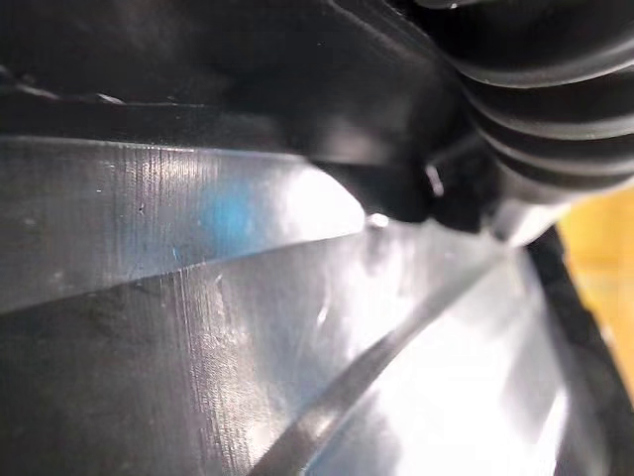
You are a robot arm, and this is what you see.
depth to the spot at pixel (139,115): 6.9cm
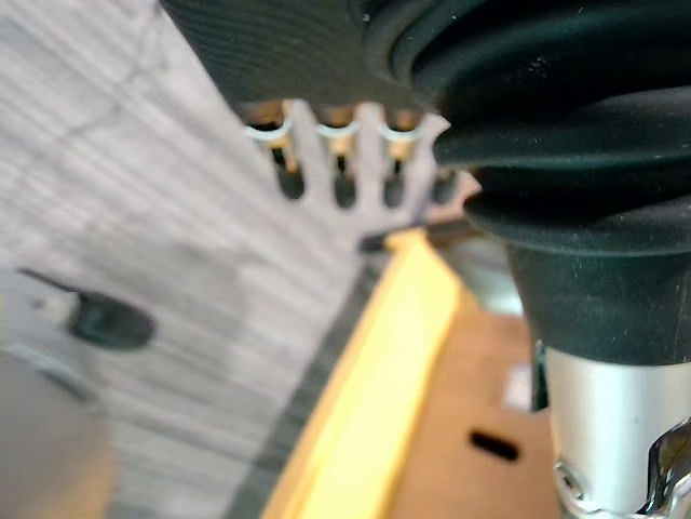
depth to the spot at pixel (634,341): 6.1cm
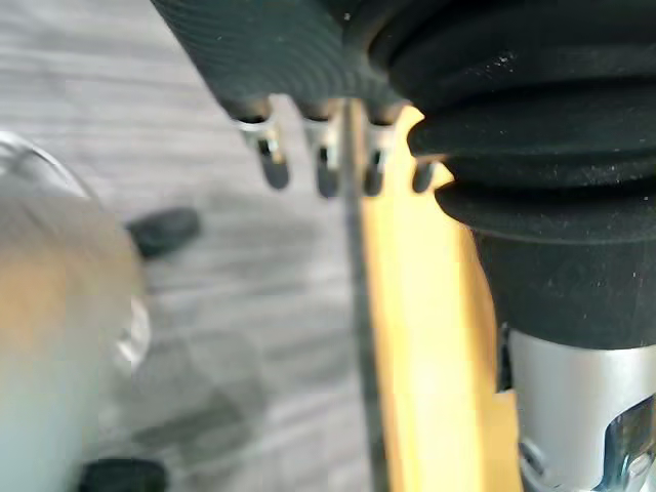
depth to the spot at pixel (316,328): 60.0cm
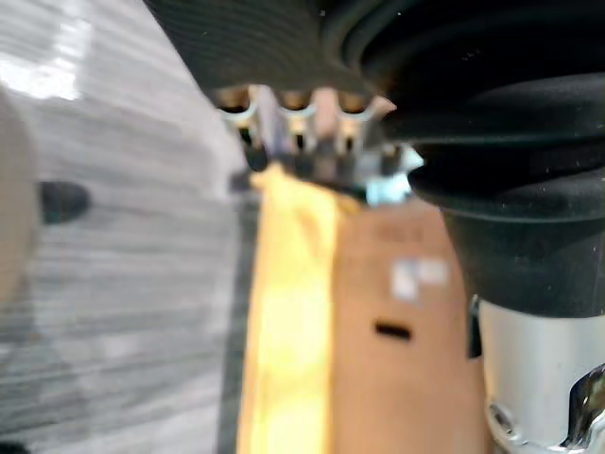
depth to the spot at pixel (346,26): 6.4cm
